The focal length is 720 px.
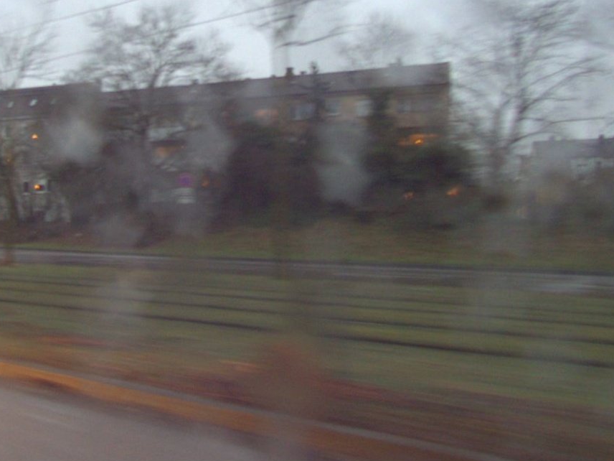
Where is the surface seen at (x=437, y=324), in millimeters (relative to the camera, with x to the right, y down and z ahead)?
(1648, 1193, 9935)

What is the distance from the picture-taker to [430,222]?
27953mm

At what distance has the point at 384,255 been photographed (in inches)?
1062

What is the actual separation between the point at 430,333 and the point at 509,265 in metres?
14.6

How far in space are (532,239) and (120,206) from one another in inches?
926

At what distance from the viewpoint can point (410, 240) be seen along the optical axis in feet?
90.8

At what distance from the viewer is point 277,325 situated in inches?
377

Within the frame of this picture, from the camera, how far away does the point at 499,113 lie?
1492 inches

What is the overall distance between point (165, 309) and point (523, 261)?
15.8 meters

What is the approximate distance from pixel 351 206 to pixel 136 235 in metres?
11.0

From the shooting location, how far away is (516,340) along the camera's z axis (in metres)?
8.62

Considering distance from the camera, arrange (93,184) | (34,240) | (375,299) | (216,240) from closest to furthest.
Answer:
(375,299), (216,240), (93,184), (34,240)

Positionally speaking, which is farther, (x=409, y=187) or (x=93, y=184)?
(x=93, y=184)

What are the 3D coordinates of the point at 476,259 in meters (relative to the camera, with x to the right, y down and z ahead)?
(5.35, 0.91, 24.87)

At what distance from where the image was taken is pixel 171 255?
30.8 metres

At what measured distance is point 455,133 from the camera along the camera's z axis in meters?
31.0

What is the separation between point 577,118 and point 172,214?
785 inches

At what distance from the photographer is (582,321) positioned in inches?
413

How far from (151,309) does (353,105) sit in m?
54.8

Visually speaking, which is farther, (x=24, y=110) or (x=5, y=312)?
(x=24, y=110)

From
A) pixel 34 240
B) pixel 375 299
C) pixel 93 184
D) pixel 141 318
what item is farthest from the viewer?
pixel 34 240

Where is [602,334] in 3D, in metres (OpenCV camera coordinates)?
(3.38, 1.17, 9.27)

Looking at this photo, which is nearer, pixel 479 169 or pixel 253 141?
pixel 479 169
